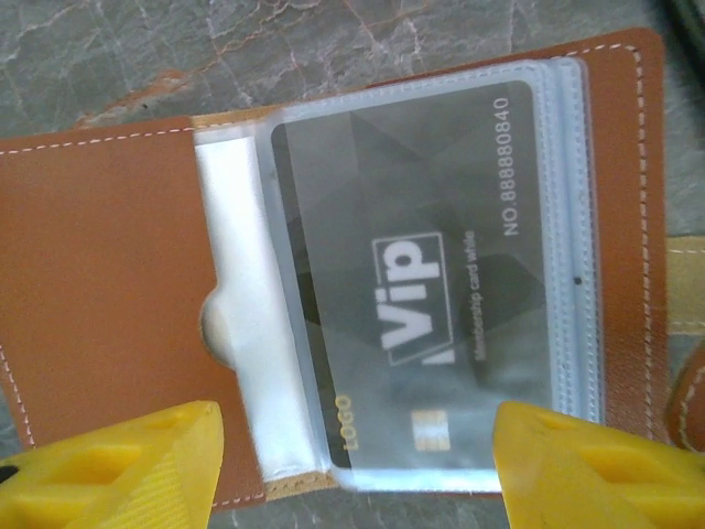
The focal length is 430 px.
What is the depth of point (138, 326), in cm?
10.7
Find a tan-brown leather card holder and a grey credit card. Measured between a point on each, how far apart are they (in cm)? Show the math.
Tan-brown leather card holder: at (108, 278), depth ~ 10.5 cm
Grey credit card: at (410, 197), depth ~ 8.8 cm
Gap in the image plane ~ 7.4 cm
Depth gap = 10.5 - 8.8 = 1.7 cm
Total distance = sqrt(gap in the image plane**2 + depth gap**2) = sqrt(7.4**2 + 1.7**2) = 7.6 cm
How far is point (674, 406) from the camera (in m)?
0.097
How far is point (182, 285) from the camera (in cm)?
10.4
